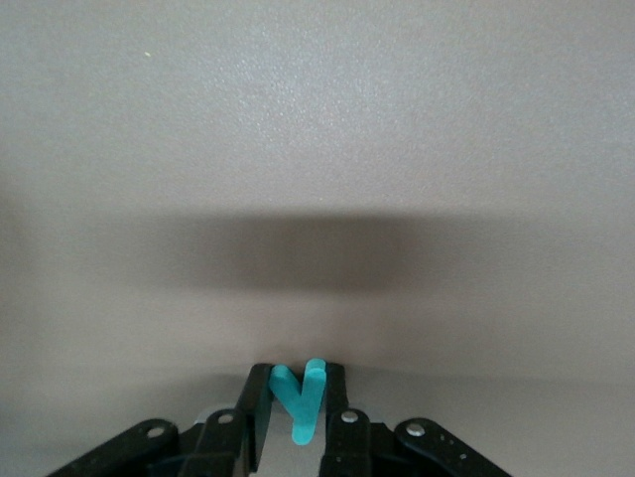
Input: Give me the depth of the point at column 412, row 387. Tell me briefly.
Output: That's 0.156 m.
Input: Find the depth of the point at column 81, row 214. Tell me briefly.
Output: The depth is 0.145 m.
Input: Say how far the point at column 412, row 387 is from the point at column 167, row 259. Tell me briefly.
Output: About 0.110 m apart.
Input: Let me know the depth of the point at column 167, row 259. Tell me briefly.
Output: I'd estimate 0.148 m.
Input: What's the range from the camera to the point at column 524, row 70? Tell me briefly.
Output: That's 0.134 m.
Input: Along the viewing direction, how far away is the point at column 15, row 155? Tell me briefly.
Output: Maybe 0.141 m.
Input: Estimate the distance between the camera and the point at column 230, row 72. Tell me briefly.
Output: Depth: 0.135 m.
